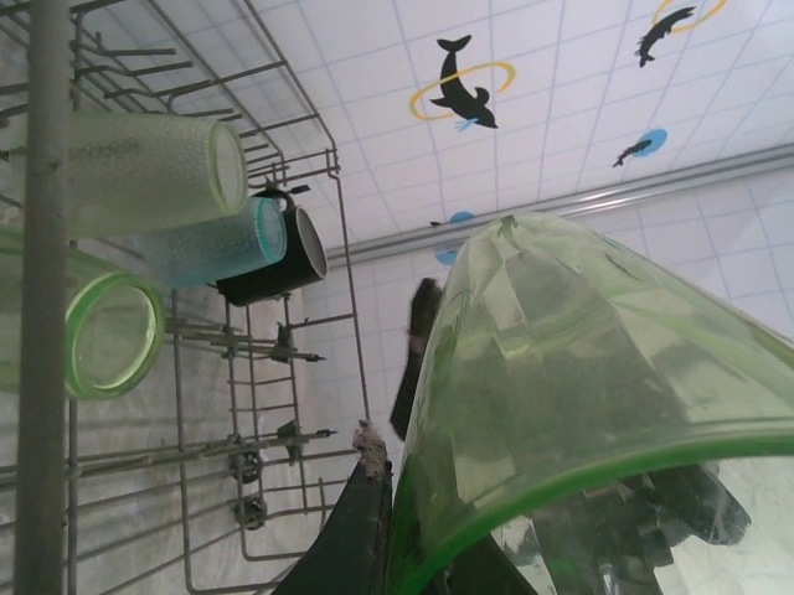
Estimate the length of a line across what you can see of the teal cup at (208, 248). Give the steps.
Physical size ~ 11.4 cm
Edge pixels: (149, 268), (284, 223)
Size in the image = sqrt((284 - 149)**2 + (268 - 223)**2) = 142 px
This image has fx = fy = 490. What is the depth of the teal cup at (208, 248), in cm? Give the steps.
Distance = focal length * physical size / size in the image = 490 * 11.4 / 142 = 39.3 cm
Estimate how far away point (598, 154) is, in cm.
75.5
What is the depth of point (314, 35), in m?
0.471
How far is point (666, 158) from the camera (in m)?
0.795
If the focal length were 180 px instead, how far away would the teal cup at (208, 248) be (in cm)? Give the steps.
Distance = focal length * physical size / size in the image = 180 * 11.4 / 142 = 14.5 cm
